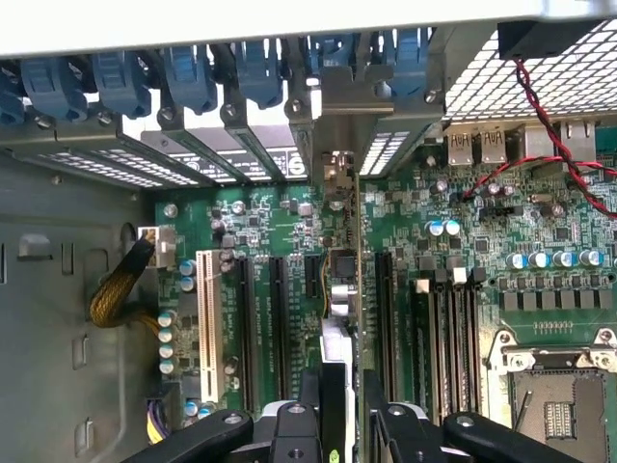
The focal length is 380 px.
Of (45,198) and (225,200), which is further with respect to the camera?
(225,200)

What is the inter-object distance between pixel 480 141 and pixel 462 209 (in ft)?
0.130

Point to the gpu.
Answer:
[346,309]

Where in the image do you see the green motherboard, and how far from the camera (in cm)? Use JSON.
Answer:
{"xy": [464, 250], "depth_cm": 22.0}

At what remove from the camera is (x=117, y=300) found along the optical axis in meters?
0.163

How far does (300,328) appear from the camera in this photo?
22.5 cm

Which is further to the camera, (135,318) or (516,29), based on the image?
(135,318)

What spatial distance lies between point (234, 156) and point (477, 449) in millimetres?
133

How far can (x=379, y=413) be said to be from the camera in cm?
10.7

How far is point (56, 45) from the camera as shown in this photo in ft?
0.252

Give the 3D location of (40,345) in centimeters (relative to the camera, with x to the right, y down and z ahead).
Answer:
(-10.5, 4.3, 14.8)

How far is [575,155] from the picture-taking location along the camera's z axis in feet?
0.617

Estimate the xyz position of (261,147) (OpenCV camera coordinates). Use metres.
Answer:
(-0.018, -0.035, 0.147)

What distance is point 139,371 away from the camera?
217mm

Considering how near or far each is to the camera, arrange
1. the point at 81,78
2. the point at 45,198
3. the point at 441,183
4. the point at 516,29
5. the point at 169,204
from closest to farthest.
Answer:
the point at 516,29
the point at 81,78
the point at 45,198
the point at 441,183
the point at 169,204

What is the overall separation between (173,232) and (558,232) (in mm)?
226

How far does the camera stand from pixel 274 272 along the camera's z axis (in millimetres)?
217

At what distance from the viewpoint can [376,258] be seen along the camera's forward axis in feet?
0.716

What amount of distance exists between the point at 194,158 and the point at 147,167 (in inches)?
0.93
